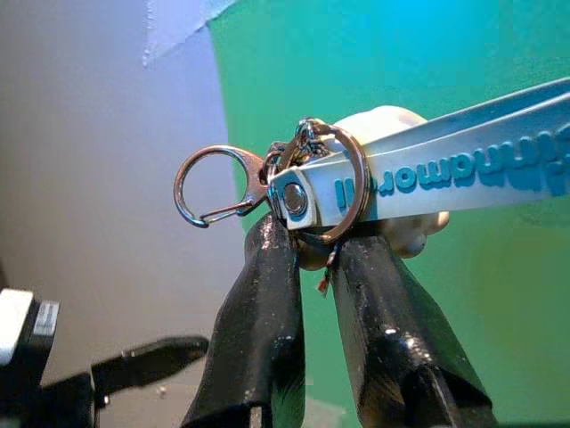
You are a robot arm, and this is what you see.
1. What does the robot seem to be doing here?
It seems to be gripping or picking up a keychain with its black fingers.
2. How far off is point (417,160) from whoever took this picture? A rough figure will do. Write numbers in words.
seven centimetres
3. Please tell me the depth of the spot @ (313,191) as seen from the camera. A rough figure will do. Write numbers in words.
nine centimetres
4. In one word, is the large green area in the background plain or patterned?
Plain
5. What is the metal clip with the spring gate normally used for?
It is normally used to hook something onto a bag, belt loop or ring so it can be easily attached and removed.
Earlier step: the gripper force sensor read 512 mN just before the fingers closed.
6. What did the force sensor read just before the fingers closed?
The force sensor read 512 mN just before the fingers closed.
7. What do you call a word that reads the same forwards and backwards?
A palindrome
